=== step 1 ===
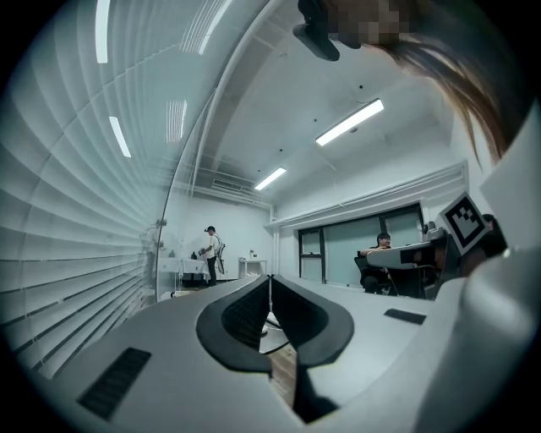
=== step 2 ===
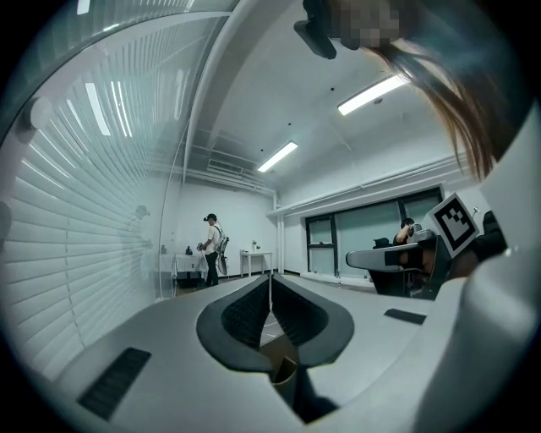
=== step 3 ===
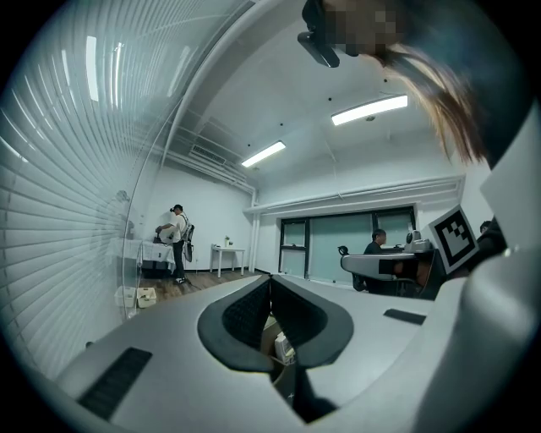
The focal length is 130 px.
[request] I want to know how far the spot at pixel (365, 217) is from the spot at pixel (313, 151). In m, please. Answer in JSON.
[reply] {"result_m": 2.20}
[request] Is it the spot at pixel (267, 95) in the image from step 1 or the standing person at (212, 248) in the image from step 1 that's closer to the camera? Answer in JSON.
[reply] {"result": "spot at pixel (267, 95) in the image from step 1"}
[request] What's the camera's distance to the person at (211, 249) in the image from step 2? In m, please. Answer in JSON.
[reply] {"result_m": 2.59}
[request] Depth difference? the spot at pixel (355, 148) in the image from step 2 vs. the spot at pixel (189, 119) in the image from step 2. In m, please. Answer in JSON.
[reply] {"result_m": 1.52}
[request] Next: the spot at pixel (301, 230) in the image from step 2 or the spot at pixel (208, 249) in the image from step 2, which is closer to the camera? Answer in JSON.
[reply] {"result": "spot at pixel (208, 249) in the image from step 2"}
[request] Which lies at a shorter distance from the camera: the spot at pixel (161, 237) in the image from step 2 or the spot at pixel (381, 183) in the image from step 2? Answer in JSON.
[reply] {"result": "spot at pixel (161, 237) in the image from step 2"}
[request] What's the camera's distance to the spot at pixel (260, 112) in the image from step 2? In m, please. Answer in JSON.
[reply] {"result_m": 2.11}
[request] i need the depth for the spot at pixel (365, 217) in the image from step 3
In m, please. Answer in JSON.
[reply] {"result_m": 2.67}
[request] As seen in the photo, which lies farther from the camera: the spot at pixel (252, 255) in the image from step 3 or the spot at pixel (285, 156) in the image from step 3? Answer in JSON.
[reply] {"result": "spot at pixel (252, 255) in the image from step 3"}
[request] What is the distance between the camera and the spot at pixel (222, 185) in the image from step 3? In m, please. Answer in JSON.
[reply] {"result_m": 3.96}
